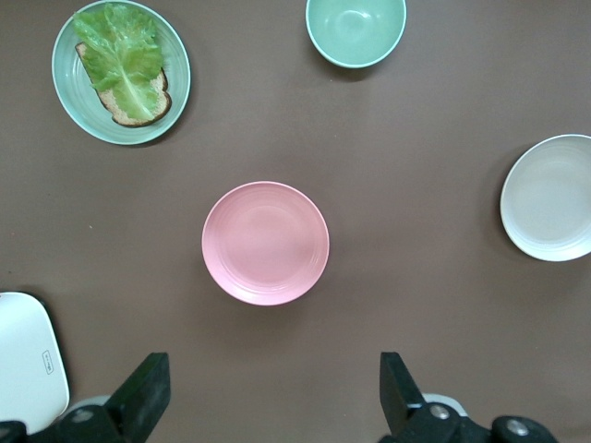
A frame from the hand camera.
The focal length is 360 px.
Q: What depth would a depth sensor at the camera report for point 264,258?
A: 59 cm
Q: How far into the scene is point 337,146, counting from the camera?
A: 56 cm
Q: If I'm looking through this camera, how far away is point 396,110?
A: 55 cm
Q: Tell me the distance from the viewpoint to point 50,346.
A: 59 cm
Q: What's the z-distance of point 39,272 from the camera?
A: 59 cm
Q: Need depth of point 565,236 from the camera.
A: 57 cm
